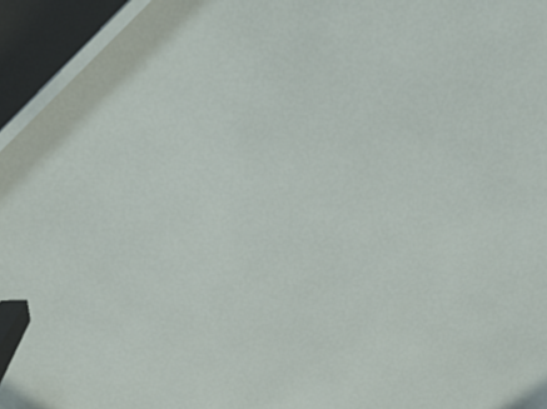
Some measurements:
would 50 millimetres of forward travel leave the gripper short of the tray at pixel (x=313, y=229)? No
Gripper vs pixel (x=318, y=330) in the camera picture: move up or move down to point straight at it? Down
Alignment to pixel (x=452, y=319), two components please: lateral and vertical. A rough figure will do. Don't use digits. Thirty millimetres to the right and twenty-seven millimetres down
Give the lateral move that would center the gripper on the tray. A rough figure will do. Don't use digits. Two millimetres to the left
